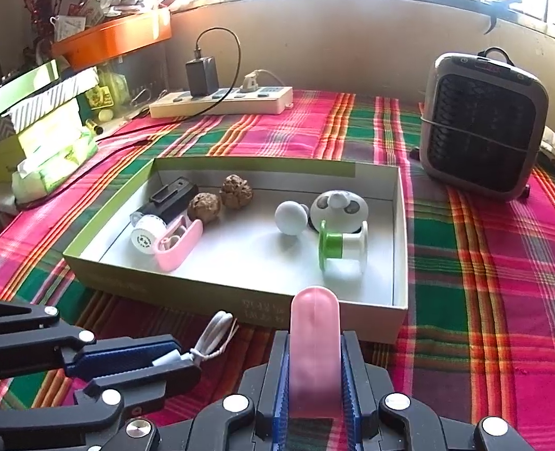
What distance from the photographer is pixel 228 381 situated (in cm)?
16.1

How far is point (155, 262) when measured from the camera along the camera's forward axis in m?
0.236

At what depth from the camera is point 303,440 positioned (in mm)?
131

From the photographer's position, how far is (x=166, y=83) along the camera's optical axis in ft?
2.266

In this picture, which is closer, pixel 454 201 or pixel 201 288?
pixel 201 288

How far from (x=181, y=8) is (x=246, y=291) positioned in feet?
2.382

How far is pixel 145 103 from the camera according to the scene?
2.092 ft

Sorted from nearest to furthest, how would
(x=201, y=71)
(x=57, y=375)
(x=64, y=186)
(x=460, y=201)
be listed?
(x=57, y=375), (x=460, y=201), (x=64, y=186), (x=201, y=71)

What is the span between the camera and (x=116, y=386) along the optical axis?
0.340 ft

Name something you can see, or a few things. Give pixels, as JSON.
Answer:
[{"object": "cable", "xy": [213, 336]}]

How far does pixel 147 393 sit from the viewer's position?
110mm

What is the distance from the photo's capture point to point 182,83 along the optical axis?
0.695m

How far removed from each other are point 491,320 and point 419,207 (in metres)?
0.126

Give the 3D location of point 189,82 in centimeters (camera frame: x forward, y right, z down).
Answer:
(50.2, -15.5, -24.9)

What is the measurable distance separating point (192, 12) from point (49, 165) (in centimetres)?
47.1

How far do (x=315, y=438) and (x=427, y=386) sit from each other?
0.067 m

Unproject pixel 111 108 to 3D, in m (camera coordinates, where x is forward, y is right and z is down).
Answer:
(0.597, -0.362, -0.259)

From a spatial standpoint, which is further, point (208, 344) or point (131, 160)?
point (131, 160)
